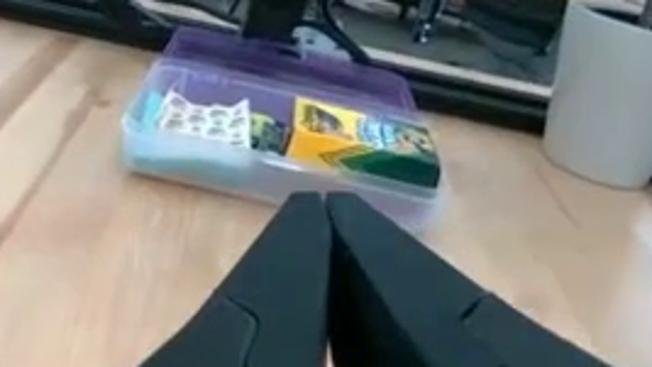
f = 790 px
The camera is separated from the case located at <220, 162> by 49.7cm.
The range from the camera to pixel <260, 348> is 6.6cm.
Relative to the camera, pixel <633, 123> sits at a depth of 67.8cm.
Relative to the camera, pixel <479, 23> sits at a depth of 365.2cm.
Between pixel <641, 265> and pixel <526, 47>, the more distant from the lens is pixel <526, 47>.
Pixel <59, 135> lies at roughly 52.5cm from the camera.
